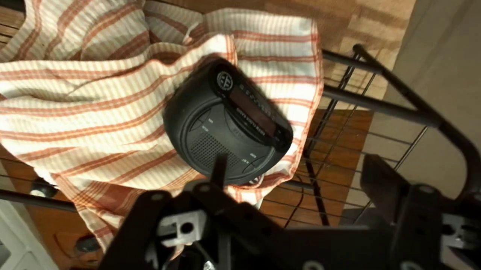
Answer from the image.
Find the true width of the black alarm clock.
5.4 inches

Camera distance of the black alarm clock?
11.0 inches

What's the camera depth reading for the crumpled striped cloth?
10.4 inches

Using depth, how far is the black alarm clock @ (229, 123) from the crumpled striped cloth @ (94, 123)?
5.1 inches

